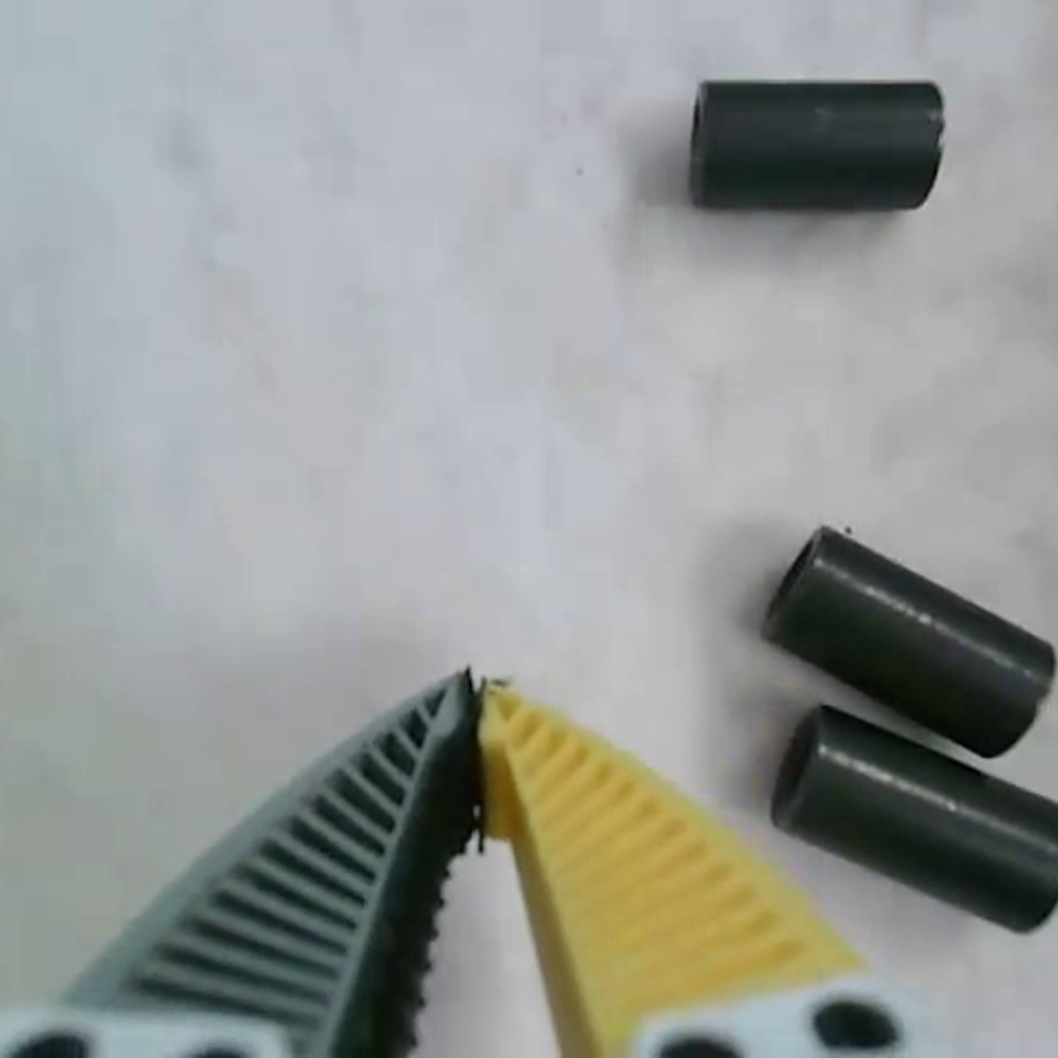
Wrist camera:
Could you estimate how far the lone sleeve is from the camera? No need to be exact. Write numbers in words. fifteen centimetres
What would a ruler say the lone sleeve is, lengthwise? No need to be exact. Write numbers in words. four centimetres
